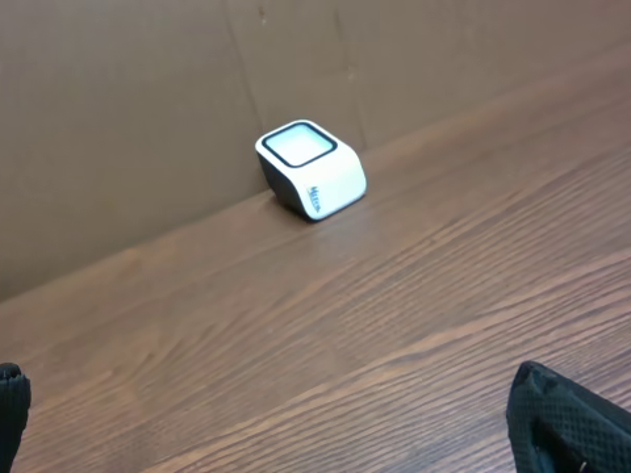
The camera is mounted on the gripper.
- TCP lateral offset to the white barcode scanner at x=313, y=171: 67 millimetres to the right
- the white barcode scanner at x=313, y=171 depth: 493 millimetres
